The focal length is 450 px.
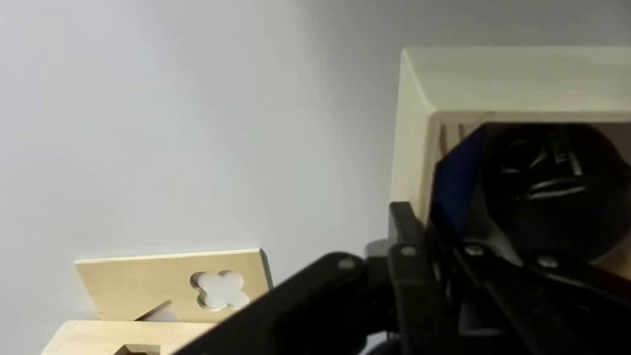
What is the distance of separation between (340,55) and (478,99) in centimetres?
11.6

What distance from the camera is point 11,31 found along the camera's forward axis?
24.7cm

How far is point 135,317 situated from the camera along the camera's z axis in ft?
1.135

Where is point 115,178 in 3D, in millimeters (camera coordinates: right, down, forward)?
(-126, 1, 289)

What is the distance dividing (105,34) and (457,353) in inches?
9.38

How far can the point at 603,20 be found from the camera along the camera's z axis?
0.216 m

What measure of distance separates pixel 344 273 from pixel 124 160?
21.1 cm

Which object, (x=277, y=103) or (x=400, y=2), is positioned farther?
(x=277, y=103)

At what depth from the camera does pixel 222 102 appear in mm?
256

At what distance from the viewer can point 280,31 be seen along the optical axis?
233mm

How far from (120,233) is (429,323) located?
0.271 metres

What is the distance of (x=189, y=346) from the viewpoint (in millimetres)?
92

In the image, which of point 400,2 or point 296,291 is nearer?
point 296,291

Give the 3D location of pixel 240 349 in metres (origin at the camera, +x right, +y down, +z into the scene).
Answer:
(-0.015, 0.034, 0.090)

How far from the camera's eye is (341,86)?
0.804 ft

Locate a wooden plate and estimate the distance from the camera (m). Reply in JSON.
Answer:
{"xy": [142, 287], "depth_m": 0.331}

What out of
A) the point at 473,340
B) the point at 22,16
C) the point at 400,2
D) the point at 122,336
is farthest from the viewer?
the point at 122,336

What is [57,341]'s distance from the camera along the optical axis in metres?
0.334
